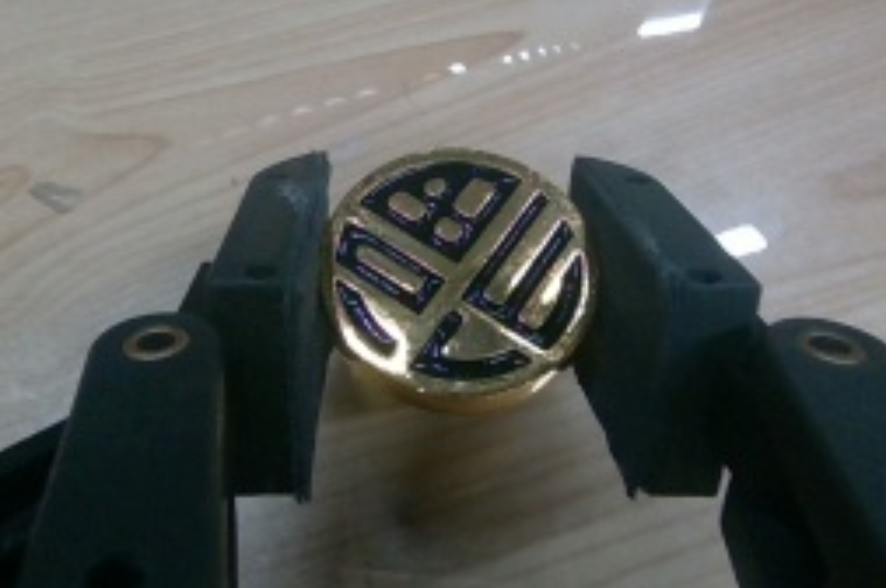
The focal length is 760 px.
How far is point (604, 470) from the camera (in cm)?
10.8
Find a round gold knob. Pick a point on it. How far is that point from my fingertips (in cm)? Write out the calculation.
Where the fingertips would meet: pixel (443, 247), depth ~ 11.4 cm
Round gold knob: pixel (460, 278), depth ~ 7.5 cm
Forward = object depth - fingertip depth = 7.5 - 11.4 = -3.9 cm
Right of the fingertips ~ -0.1 cm
Down from the fingertips ~ 0.1 cm
Straight-line distance = sqrt(forward**2 + right**2 + down**2) = sqrt((-3.9)**2 + (-0.1)**2 + 0.1**2) = 3.9 cm
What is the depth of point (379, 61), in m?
0.151
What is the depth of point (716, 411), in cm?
7.5
